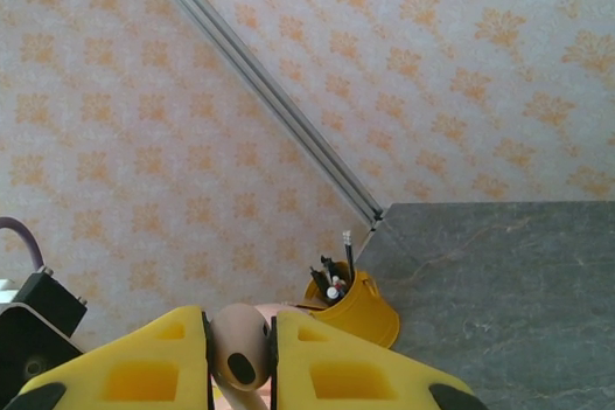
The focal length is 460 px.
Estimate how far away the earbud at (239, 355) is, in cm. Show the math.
Physical span ≈ 1.6 cm
Opposite edges: (239, 304), (239, 389)
Apparent span = 389 − 304 = 85 px
Distance from the camera = focal length × physical span ÷ apparent span = 460 × 1.6 ÷ 85 = 8.7 cm
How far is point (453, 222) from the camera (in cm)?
76.0
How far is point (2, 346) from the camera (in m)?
0.128
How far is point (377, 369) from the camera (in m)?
0.069
